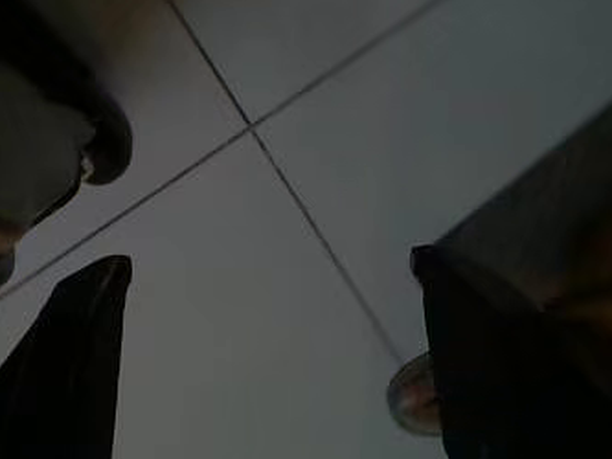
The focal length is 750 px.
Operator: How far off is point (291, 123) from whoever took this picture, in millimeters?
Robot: 595 millimeters.
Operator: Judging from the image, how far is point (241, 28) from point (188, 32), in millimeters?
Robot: 41 millimeters.
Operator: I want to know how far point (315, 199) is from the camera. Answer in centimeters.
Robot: 62.4 centimeters.
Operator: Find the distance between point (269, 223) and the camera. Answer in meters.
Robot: 0.617 meters.
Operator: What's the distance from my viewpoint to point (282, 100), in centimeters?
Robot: 58.7 centimeters.
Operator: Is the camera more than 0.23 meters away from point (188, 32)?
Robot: Yes.
